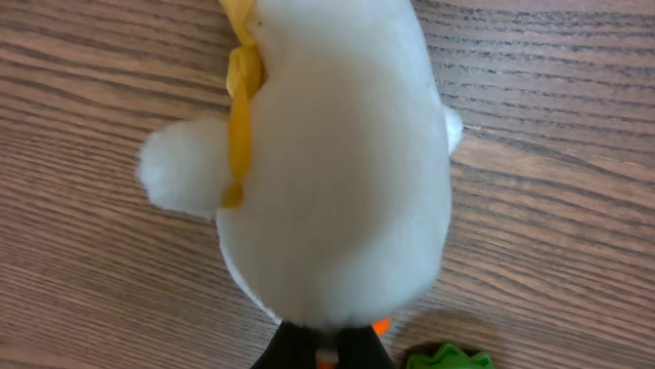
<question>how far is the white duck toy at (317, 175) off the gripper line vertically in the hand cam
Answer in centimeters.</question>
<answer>Approximately 4.0 cm up.</answer>
